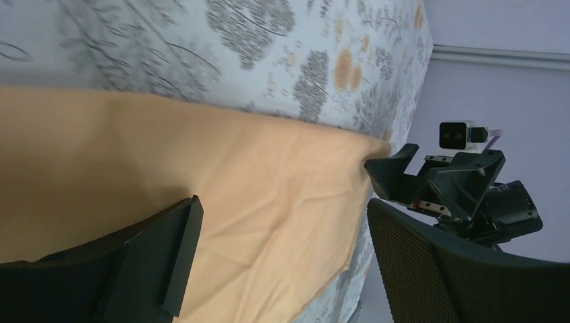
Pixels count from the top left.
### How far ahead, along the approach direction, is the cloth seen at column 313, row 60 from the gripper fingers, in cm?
12.5 centimeters.

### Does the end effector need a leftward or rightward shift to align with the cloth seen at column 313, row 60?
Right.

